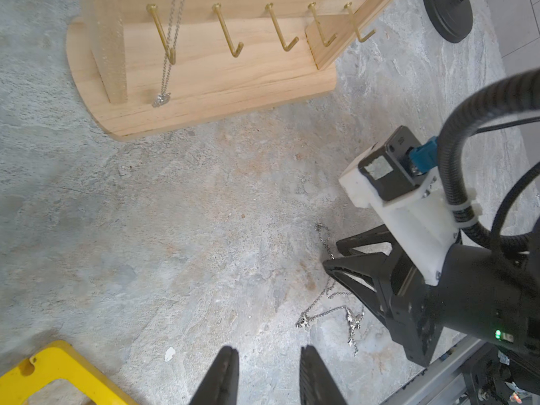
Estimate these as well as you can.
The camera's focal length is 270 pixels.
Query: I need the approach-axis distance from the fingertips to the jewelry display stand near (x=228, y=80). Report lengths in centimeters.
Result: 20.0 cm.
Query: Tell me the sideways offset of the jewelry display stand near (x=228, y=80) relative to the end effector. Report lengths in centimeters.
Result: 3.7 cm left.
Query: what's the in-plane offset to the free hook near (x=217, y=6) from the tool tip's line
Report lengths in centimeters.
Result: 3.2 cm left; 11.5 cm up.
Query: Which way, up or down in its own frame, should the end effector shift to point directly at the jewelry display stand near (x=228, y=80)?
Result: Up.
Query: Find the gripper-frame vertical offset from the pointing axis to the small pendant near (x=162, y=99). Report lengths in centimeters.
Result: 6.2 cm up.
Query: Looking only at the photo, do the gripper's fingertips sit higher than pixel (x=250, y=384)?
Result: Yes.
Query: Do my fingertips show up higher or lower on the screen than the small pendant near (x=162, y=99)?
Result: Lower.
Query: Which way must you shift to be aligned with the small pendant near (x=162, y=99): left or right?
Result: Left.
